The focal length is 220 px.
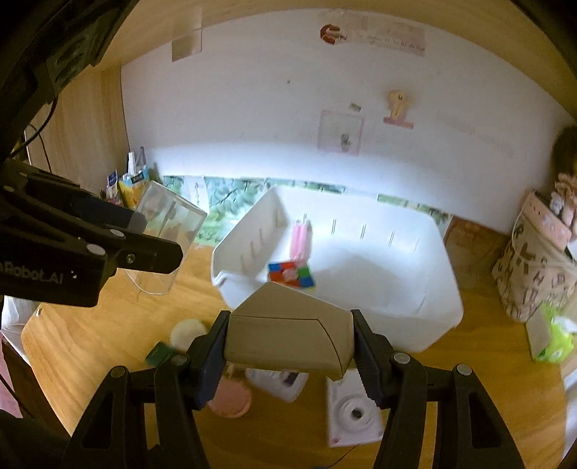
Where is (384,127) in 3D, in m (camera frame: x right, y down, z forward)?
(0.153, -0.177, 0.312)

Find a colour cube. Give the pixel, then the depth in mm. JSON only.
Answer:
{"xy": [292, 274], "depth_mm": 282}

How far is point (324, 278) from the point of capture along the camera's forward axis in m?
0.349

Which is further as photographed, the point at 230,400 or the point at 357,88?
the point at 357,88

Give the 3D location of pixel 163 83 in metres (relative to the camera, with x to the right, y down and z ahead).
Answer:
(-0.276, -0.346, 0.362)

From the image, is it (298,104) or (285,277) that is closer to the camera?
(285,277)

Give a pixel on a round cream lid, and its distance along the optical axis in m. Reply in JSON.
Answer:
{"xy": [188, 332], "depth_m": 0.247}

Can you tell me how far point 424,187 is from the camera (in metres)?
0.340

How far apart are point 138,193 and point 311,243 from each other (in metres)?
0.433

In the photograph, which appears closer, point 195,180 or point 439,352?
point 439,352

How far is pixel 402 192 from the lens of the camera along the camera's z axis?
0.360 m

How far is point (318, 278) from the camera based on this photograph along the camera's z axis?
0.349m

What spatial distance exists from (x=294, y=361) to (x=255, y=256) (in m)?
0.303

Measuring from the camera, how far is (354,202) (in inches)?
15.64

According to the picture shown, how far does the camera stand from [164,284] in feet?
0.399

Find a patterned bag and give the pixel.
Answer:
(539, 268)

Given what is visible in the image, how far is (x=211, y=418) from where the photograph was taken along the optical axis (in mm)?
172

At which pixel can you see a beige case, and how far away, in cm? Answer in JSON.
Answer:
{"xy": [288, 336], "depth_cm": 9.2}

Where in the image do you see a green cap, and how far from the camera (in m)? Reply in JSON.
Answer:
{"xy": [160, 354], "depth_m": 0.198}

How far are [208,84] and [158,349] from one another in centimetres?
45.0

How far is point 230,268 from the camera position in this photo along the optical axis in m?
0.309

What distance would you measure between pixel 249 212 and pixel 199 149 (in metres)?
0.219

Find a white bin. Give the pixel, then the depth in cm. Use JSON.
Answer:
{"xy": [434, 327], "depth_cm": 19.0}
